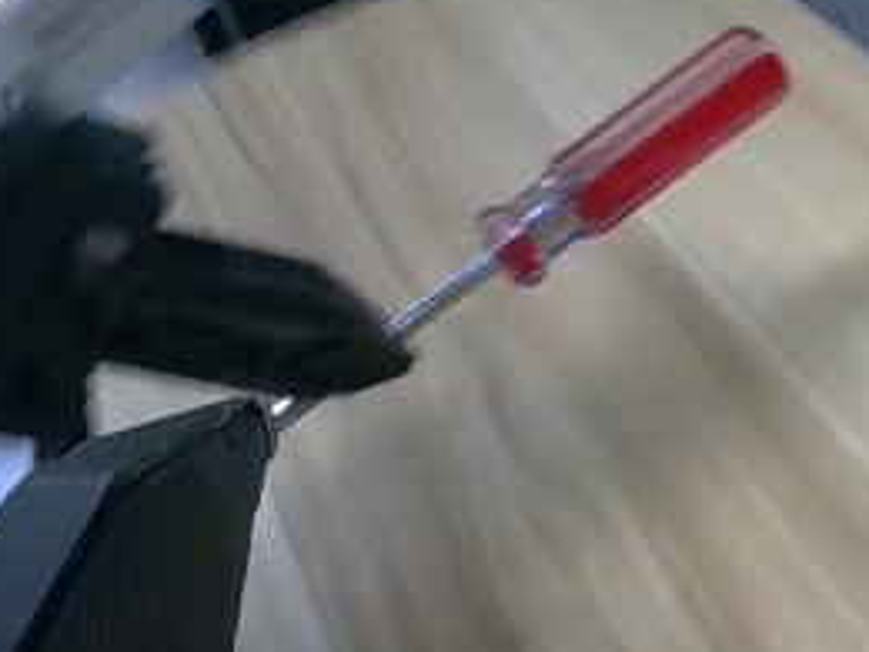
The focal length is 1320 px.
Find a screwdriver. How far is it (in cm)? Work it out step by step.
Position in the image: (626, 158)
Edge pixels: (555, 155), (610, 228)
Size in the image = sqrt((610 - 555)^2 + (228 - 155)^2) = 91 px
Actual size ≈ 2.3 cm
Distance from the camera = focal length * actual size / size in the image = 1320 * 2.3 / 91 = 33.4 cm
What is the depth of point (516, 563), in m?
0.336
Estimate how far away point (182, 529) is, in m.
0.087
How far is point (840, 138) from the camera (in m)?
0.428
